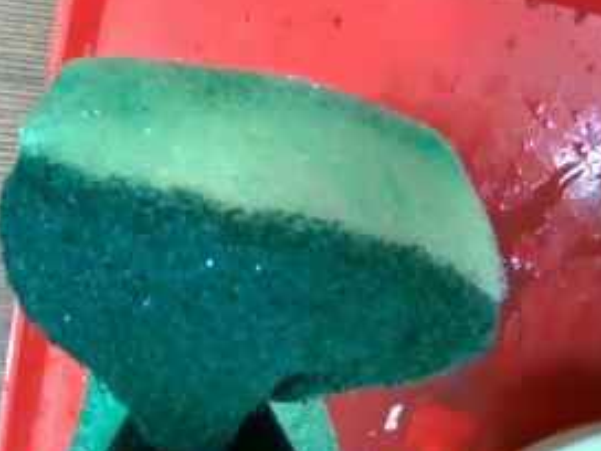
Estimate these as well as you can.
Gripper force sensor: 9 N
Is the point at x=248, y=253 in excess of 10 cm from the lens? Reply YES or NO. NO
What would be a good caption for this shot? A scrubbing sponge held up close over a red tray.
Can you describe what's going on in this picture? A two-tone sponge, with a pale layer and a darker scouring layer, is held up close to the camera. Behind it is a wet red surface that looks like a tray, with a bit of grayish wood-like surface at the left and a pale rounded edge in the bottom right corner.
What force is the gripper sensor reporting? The gripper force sensor is reporting 9 N.
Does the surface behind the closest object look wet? Yes, it looks wet.
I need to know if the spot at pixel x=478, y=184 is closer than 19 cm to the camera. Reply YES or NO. NO
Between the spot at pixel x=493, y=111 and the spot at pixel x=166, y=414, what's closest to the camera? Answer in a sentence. In this photo, of the spot at pixel x=493, y=111 and the spot at pixel x=166, y=414, the one closer to the camera is the spot at pixel x=166, y=414.
